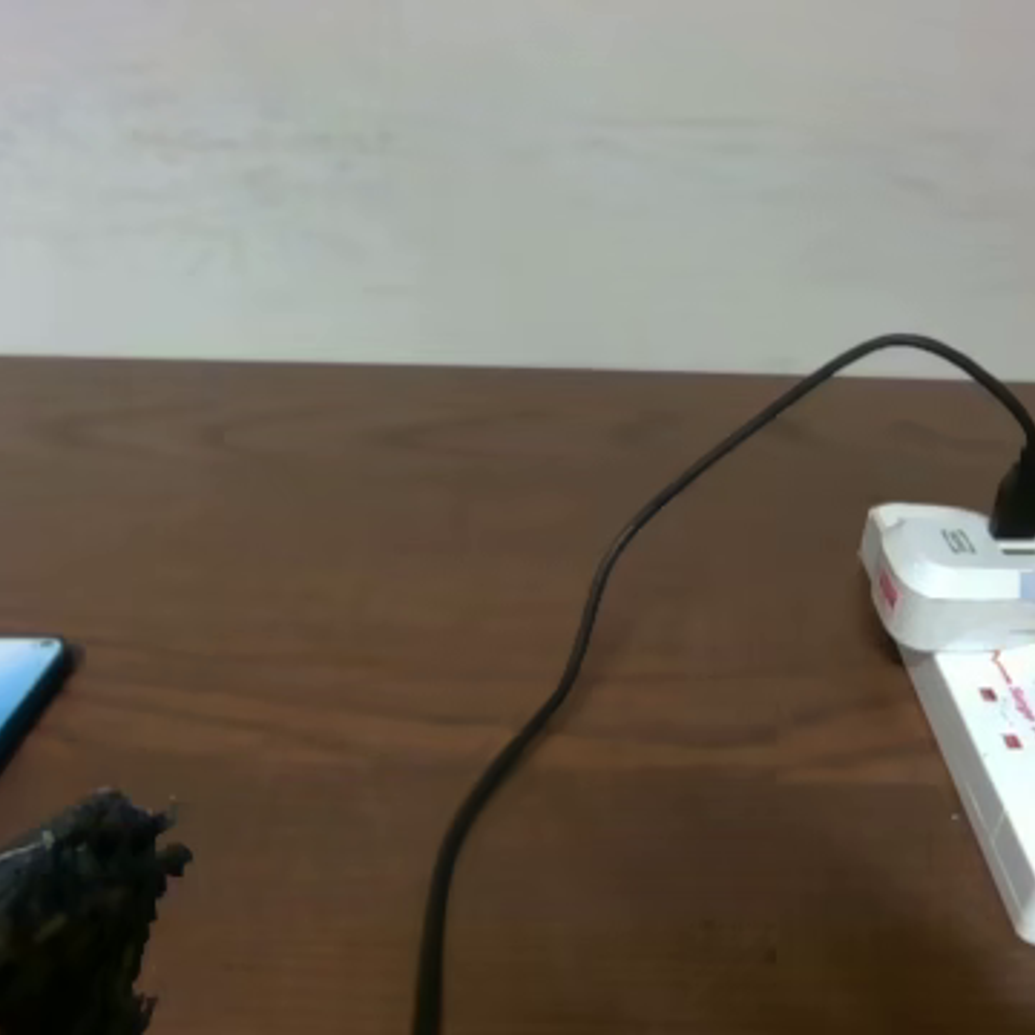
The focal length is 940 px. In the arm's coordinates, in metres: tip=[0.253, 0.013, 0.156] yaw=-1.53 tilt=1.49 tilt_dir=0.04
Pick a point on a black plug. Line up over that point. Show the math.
Black plug: pixel (1024, 493)
Where the gripper would land: below the image
Offset right in the image ≈ 0.159 m
Offset up in the image ≈ 0.232 m
Image right, in the arm's axes = (cos(yaw), sin(yaw)) = (cos(-1.53), sin(-1.53)) = (0.041, -0.999)
Image up, in the arm's axes = (-sin(yaw), cos(yaw)) = (0.999, 0.041)
Move = offset right * image right + offset up * image up = 0.159 * (0.041, -0.999) + 0.232 * (0.999, 0.041) = (0.238, -0.149) m
New position = tip + move = (0.253, 0.013) + (0.238, -0.149) = (0.491, -0.136) m
Length of the move = sqrt(0.238^2 + (-0.149)^2) = 0.281 m
Lined up before moving (within 0.02 m)? 0.281 >= 0.02, so no
